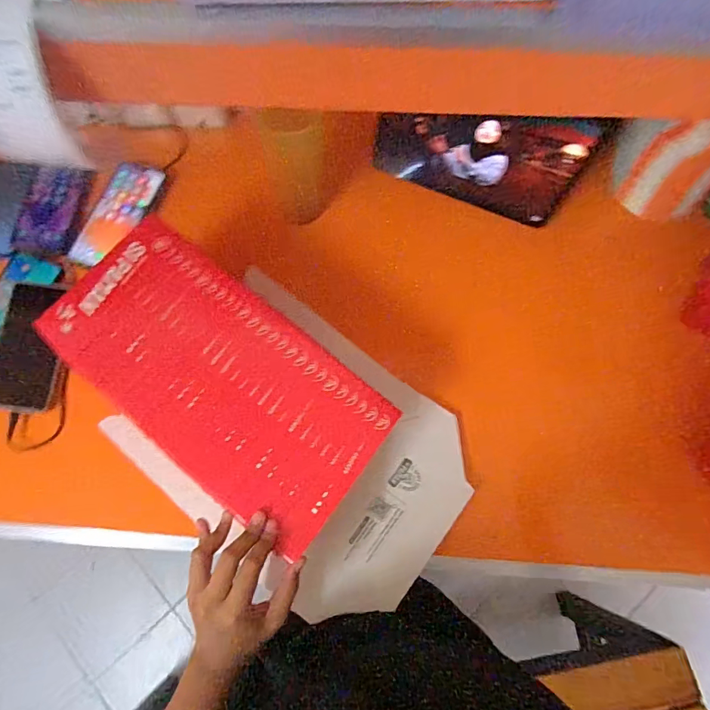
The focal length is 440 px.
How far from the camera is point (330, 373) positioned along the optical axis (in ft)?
1.429

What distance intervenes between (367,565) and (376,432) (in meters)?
0.175

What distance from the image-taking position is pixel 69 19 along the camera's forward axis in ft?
0.923

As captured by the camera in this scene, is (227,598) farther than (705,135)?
No

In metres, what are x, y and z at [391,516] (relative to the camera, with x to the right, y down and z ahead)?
(0.041, 0.189, 0.502)

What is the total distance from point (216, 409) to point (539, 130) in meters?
0.472

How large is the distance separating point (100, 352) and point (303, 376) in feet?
0.684

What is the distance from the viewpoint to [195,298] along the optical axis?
45.2cm

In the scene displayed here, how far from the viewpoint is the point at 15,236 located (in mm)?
586

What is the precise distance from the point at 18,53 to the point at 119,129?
0.399 m

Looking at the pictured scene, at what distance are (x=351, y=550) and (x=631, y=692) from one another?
81.7 cm

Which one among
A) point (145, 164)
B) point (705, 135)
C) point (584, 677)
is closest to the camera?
point (705, 135)

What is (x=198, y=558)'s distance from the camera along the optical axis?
1.198 feet

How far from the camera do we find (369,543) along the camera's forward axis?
0.491 meters

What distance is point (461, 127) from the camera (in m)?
0.563

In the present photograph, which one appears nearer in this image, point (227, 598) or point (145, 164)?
point (227, 598)

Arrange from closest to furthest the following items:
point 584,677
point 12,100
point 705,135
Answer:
point 12,100, point 705,135, point 584,677

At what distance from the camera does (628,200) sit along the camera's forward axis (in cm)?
64.6

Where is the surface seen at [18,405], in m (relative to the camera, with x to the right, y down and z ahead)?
(-0.424, 0.064, 0.512)

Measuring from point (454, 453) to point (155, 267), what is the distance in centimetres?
39.8

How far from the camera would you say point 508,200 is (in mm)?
616

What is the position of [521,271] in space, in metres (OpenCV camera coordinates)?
(0.244, -0.121, 0.685)

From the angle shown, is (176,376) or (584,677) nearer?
(176,376)
